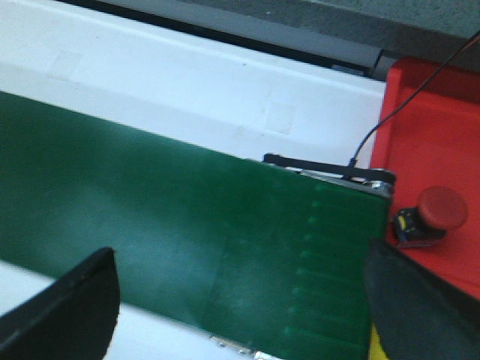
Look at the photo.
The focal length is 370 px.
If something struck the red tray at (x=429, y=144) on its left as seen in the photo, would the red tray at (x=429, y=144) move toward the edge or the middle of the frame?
the edge
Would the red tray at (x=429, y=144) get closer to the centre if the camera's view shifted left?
no
